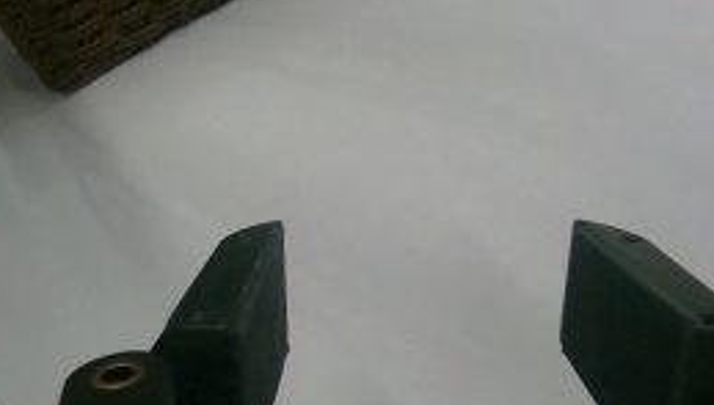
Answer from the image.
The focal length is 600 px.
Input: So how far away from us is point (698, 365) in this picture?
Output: Approximately 0.070 metres
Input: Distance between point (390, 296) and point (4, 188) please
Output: Approximately 0.228 metres
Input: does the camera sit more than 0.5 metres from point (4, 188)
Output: No
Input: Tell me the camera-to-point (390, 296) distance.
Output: Approximately 0.229 metres
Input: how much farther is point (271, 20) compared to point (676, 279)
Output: Approximately 0.287 metres
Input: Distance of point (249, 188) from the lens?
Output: Approximately 0.283 metres
